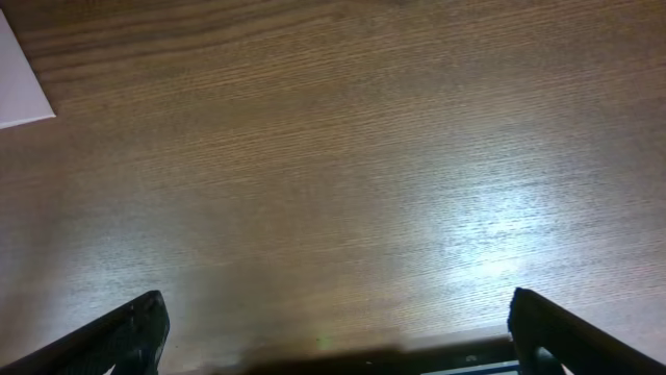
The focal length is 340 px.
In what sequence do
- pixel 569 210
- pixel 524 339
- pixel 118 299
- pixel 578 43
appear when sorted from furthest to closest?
1. pixel 118 299
2. pixel 569 210
3. pixel 578 43
4. pixel 524 339

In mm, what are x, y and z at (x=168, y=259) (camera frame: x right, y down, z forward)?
(-147, 67, 305)

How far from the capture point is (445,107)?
257mm

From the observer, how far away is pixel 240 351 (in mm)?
340

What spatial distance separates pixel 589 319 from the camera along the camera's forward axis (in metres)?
0.32

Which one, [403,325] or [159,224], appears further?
[403,325]

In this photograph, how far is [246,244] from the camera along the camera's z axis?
298mm

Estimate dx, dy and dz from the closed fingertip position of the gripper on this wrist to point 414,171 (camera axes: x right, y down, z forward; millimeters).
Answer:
(69, -47, 179)

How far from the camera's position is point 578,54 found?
0.797 ft

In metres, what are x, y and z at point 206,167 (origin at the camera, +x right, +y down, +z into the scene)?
(-0.101, -0.016, 0.275)

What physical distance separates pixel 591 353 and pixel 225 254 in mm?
280

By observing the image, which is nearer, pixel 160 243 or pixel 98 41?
pixel 98 41

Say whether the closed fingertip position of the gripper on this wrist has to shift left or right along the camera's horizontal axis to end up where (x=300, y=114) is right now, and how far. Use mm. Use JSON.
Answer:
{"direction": "left", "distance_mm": 23}

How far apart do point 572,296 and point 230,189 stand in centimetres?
32.6

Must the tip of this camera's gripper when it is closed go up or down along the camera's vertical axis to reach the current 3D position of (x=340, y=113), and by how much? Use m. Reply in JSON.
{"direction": "up", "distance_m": 0.091}

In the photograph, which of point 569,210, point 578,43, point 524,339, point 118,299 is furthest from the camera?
point 118,299

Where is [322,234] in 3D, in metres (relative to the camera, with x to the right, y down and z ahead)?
(-0.007, 0.042, 0.294)

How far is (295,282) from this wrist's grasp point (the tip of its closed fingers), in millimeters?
225

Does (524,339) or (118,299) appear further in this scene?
(118,299)

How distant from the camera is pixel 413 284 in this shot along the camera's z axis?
0.31 metres

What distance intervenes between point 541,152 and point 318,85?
0.18 metres

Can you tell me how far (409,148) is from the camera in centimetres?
26.8

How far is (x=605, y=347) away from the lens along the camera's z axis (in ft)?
0.21

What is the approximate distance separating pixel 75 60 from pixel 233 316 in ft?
0.82

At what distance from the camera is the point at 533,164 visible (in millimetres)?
270

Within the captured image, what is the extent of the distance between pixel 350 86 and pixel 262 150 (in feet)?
0.28

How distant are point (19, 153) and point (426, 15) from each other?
337 millimetres
